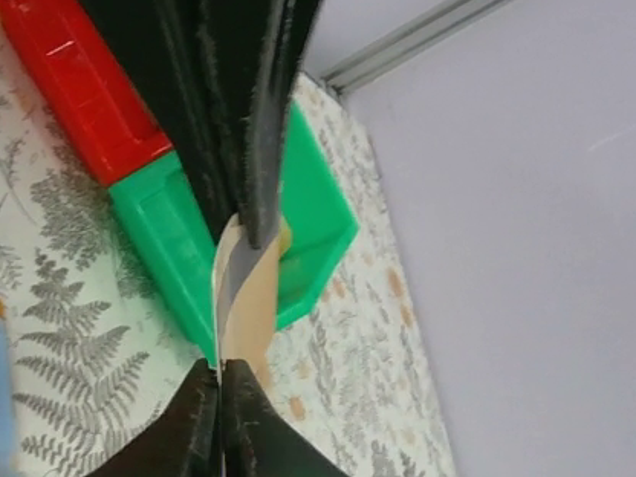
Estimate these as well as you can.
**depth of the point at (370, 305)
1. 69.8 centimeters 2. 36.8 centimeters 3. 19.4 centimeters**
1.

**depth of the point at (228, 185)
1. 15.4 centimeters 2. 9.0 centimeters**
1.

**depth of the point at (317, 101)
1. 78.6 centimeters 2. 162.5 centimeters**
1.

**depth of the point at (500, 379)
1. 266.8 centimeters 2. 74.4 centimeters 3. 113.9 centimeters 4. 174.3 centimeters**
2.

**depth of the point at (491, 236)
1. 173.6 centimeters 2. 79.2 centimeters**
2.

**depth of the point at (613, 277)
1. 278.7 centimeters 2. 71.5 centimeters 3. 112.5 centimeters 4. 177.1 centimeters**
2.

